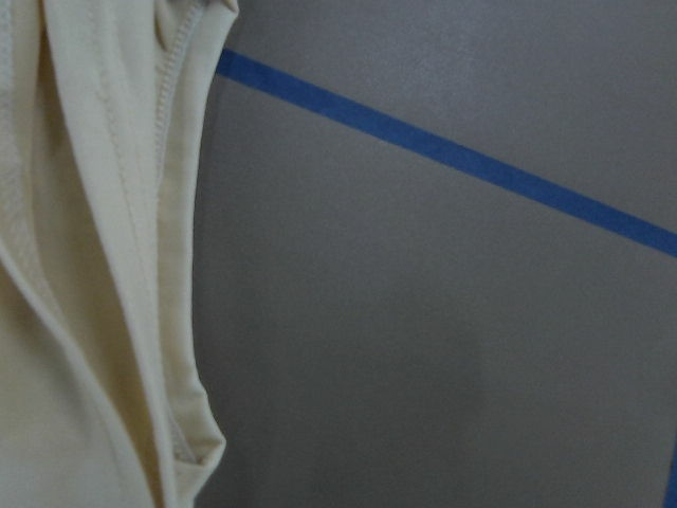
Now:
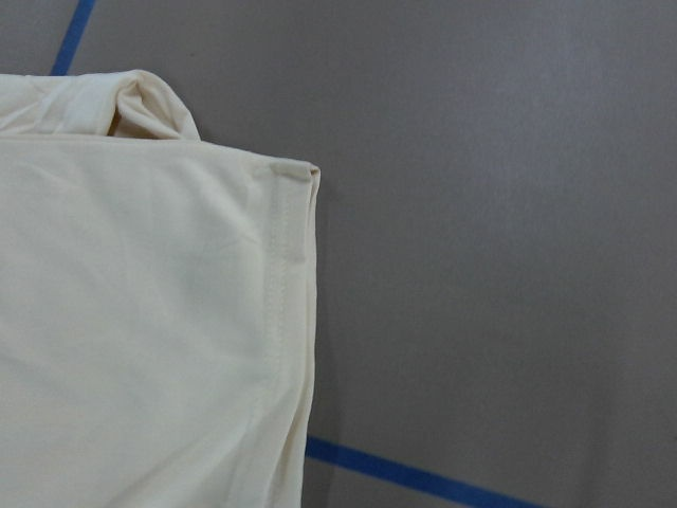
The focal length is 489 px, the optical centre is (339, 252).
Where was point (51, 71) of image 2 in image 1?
out of view
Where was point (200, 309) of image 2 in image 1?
out of view
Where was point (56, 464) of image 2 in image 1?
out of view
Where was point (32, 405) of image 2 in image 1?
out of view
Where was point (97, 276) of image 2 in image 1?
out of view
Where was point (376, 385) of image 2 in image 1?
[386, 30]
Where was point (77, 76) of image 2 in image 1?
out of view
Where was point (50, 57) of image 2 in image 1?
out of view
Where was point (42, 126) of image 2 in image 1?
out of view
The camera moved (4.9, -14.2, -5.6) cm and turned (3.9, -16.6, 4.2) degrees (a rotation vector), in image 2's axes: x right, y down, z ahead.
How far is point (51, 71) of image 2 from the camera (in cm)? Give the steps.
In image 1: out of view, so can't triangulate
Depth: about 28.0 cm
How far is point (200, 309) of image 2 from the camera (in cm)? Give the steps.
In image 1: out of view, so can't triangulate
Depth: about 24.4 cm
